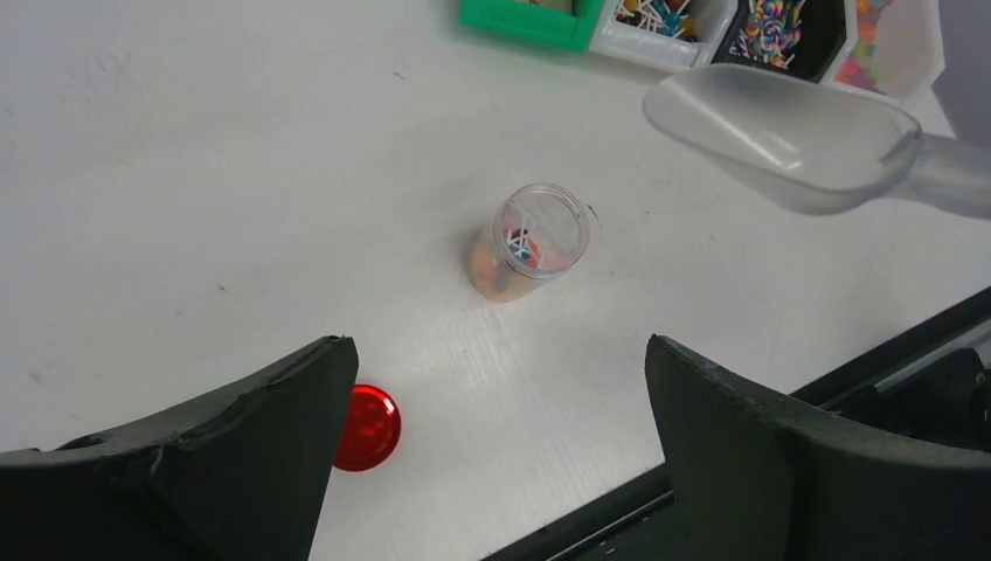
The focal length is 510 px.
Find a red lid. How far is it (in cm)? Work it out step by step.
Location: (369, 437)
Edges: (361, 470), (381, 391)
Span in pixels = √((381 - 361)² + (470 - 391)²) = 81 px
Actual span ≈ 6.1 cm
Distance from the camera = focal length · actual span / span in pixels = 510 · 6.1 / 81 = 38.4 cm
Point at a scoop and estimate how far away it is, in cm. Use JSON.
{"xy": [827, 149], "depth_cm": 20.8}
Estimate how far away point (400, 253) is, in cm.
42.8
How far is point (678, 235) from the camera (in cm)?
49.4
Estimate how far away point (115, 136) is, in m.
0.392
